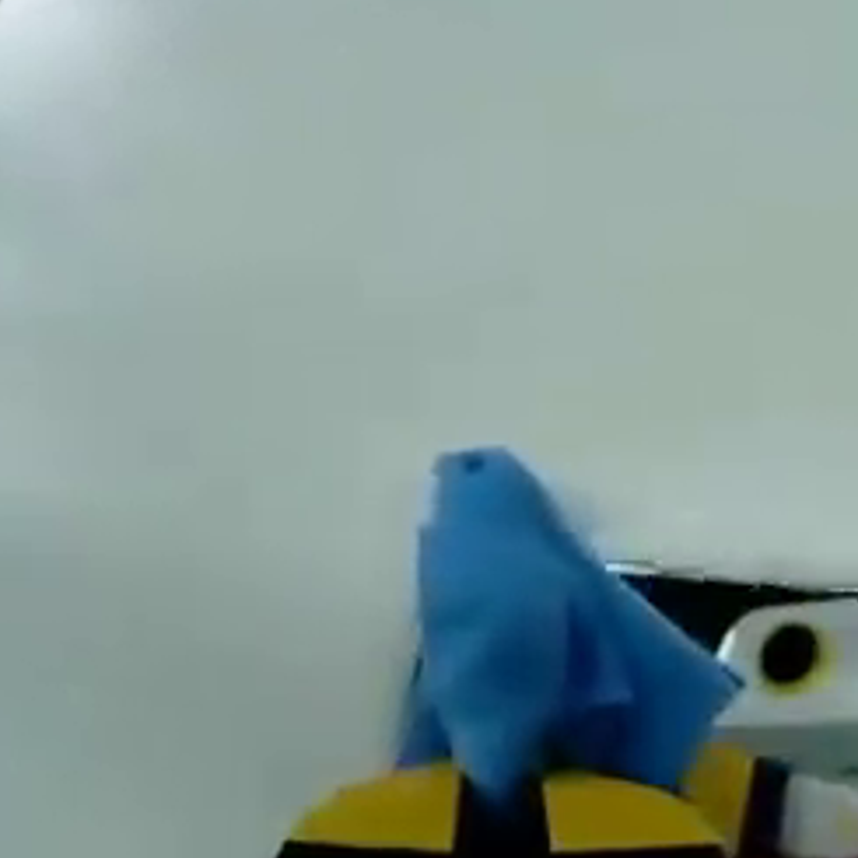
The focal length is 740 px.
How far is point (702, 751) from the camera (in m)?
0.103
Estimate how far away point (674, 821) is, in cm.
8.3
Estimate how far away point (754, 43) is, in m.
0.160
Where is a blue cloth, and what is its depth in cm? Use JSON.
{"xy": [551, 667], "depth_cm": 10.3}
